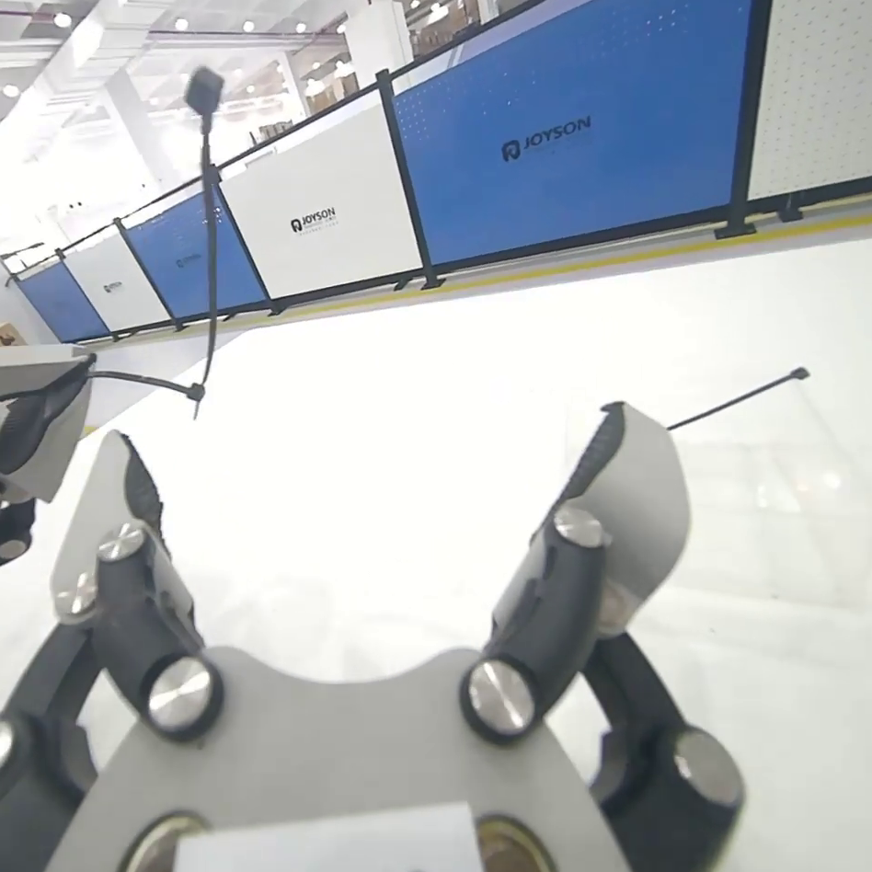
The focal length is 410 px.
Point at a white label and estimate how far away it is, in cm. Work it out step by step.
Position in the image: (322, 860)
Opposite edges: (174, 861), (481, 861)
Apparent size = 481 - 174 = 307 px
Physical size ≈ 3.2 cm
Distance = focal length · physical size / apparent size = 410 · 3.2 / 307 = 4.3 cm
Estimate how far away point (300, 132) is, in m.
2.054
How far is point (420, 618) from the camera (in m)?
0.200
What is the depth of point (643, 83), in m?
1.239
